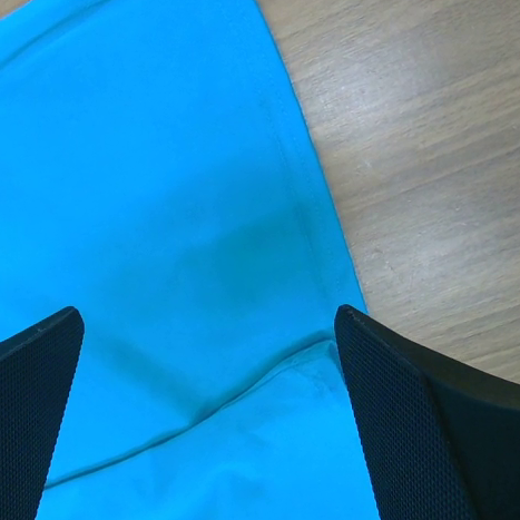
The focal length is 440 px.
| L/R offset from the gripper to the teal cloth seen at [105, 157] (cm) | left by 5 |
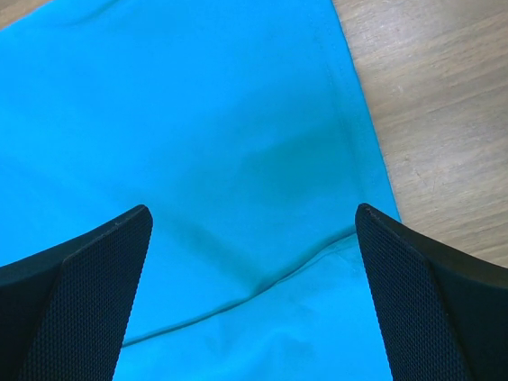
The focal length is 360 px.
| L/R offset from the gripper to the teal cloth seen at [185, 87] (cm) | left by 4 |
